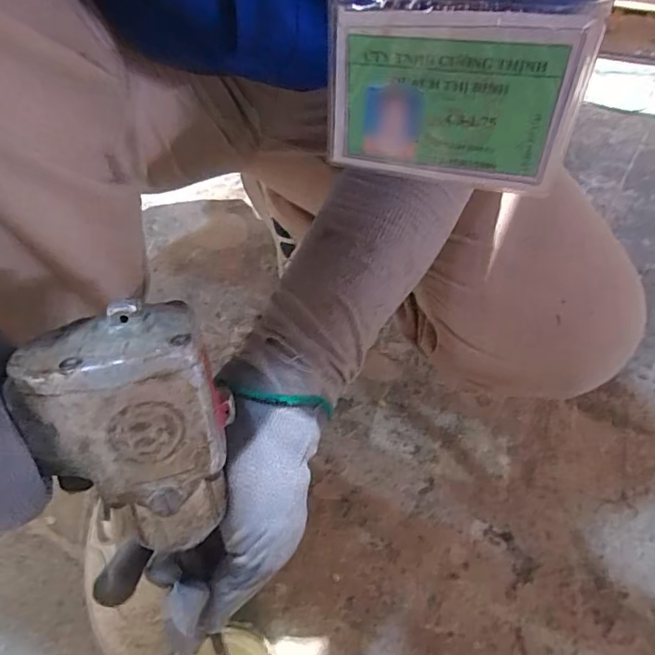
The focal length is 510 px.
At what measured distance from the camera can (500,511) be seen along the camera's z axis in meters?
0.443

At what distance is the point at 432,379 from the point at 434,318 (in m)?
0.190

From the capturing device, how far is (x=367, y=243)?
0.921ft

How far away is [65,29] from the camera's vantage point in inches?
7.73

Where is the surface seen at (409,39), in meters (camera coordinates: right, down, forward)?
(0.032, -0.111, 0.197)

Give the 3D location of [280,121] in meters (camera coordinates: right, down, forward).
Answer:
(-0.038, -0.165, 0.406)

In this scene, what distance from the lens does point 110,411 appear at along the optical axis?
181mm

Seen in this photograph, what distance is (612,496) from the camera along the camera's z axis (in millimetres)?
457

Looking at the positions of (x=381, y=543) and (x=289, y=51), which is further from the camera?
(x=381, y=543)

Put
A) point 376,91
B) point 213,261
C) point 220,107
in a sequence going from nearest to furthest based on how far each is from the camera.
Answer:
point 376,91 → point 220,107 → point 213,261

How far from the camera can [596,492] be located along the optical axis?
0.459 meters

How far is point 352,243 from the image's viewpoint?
11.18 inches

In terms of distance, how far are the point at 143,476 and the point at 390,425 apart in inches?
13.29

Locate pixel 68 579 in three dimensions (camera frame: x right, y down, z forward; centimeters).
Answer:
(-20.8, 20.3, 40.8)

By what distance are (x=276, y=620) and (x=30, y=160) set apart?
13.65 inches

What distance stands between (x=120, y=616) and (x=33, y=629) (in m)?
0.092

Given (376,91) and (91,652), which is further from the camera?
(91,652)

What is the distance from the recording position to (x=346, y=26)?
20.1 centimetres

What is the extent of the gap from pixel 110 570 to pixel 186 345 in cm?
15.5

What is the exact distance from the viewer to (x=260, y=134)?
0.415 m

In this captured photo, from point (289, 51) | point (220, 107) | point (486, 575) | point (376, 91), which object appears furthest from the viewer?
point (486, 575)

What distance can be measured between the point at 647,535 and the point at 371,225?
361 millimetres

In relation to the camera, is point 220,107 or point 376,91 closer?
point 376,91
